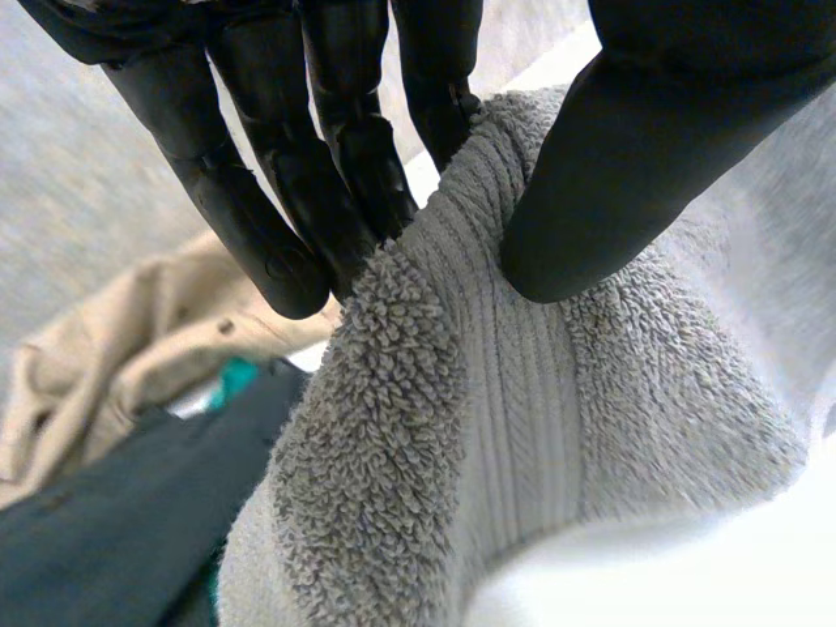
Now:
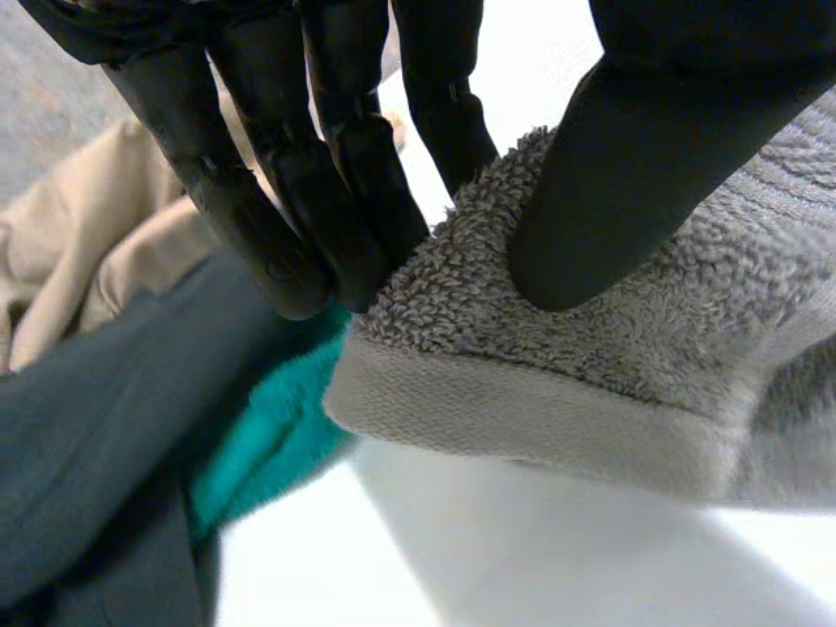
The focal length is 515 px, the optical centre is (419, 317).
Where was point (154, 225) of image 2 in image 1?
[160, 352]
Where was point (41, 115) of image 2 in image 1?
[64, 248]
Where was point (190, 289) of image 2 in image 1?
[209, 442]
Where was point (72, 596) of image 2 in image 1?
out of view
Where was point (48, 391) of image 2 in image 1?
[115, 519]
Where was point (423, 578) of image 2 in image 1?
out of view
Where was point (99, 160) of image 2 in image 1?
[118, 298]
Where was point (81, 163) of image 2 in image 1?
[103, 301]
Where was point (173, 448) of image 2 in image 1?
[201, 560]
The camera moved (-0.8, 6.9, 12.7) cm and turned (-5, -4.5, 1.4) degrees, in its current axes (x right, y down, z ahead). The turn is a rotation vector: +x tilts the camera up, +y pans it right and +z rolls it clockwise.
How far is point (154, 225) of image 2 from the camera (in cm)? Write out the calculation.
Match in image 1: (160, 352)
Lens distortion: small
Without the rotation = (160, 352) rotated by (5, 4.5, -1.4) degrees = (210, 312)
Disparity in y = 312 - 225 = 87 px
Pixels from centre = 312 - 317 = -5 px
Depth = (focal length · move down - pixels from centre · move ahead) / disparity = (515 · 6.9 - (-5) · 12.7) / 87 = (3553.5 - (-63.5)) / 87 = 3617 / 87 = 41.6 cm
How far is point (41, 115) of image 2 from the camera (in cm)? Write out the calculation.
Match in image 1: (64, 248)
Lens distortion: small
Without the rotation = (64, 248) rotated by (5, 4.5, -1.4) degrees = (114, 214)
Disparity in y = 214 - 115 = 99 px
Pixels from centre = 214 - 317 = -103 px
Depth = (focal length · move down - pixels from centre · move ahead) / disparity = (515 · 6.9 - (-103) · 12.7) / 99 = (3553.5 - (-1308.1)) / 99 = 4861.6 / 99 = 49.1 cm
